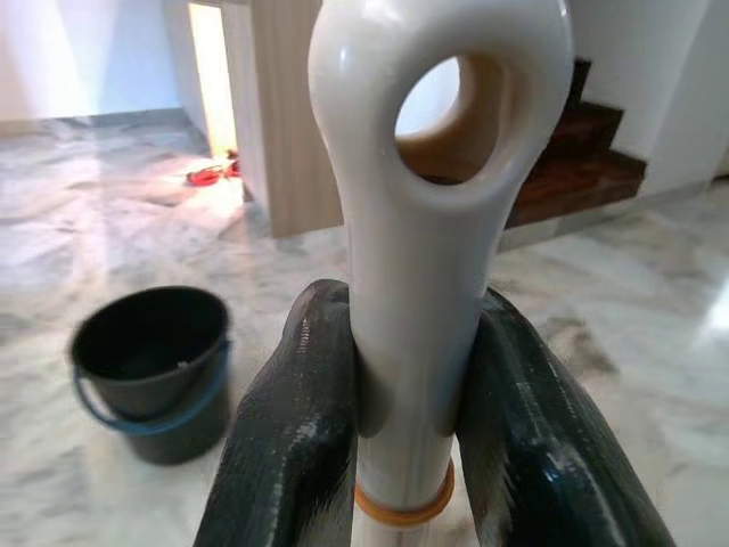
Who's closer to the camera, pixel (x=57, y=440) or pixel (x=390, y=294)? Tell me briefly.
=> It looks like pixel (x=390, y=294) is nearer.
Which object has the greater depth, pixel (x=185, y=396) or pixel (x=436, y=499)? Tell me briefly.
=> It would be pixel (x=185, y=396).
Work out how far pixel (x=109, y=347) is from the camera's viewpoint. Give it in mm. Tell me briefly.
=> About 911 mm from the camera.
